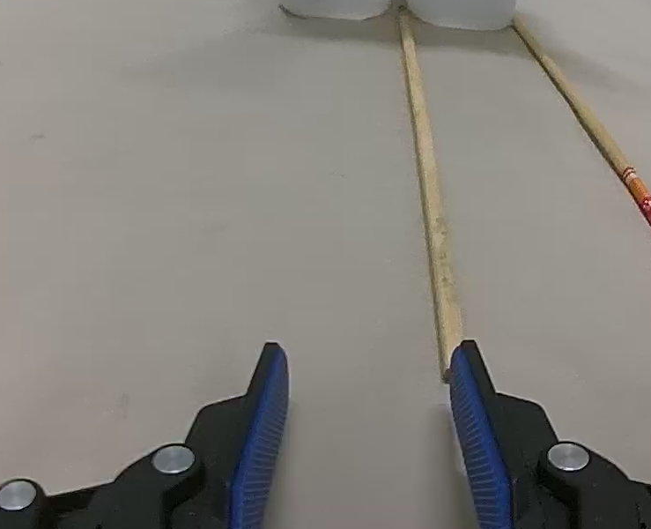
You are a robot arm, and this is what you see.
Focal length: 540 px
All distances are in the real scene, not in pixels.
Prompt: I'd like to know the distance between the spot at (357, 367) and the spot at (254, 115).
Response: 12.3 centimetres.

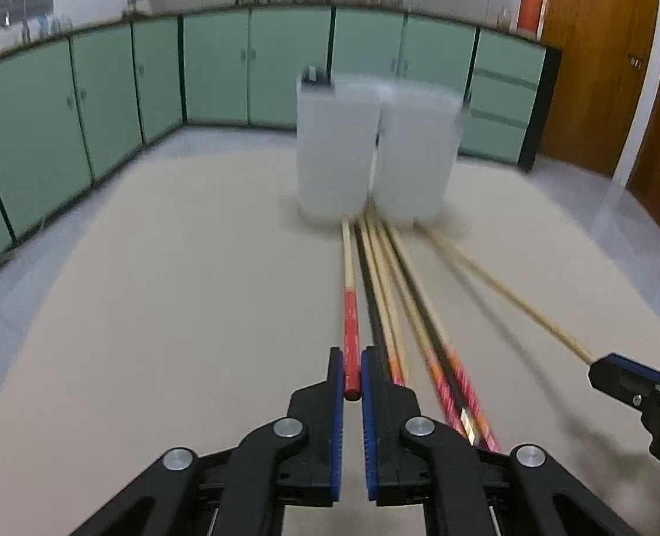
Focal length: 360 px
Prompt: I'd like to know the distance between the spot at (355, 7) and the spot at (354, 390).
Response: 189.7 centimetres.

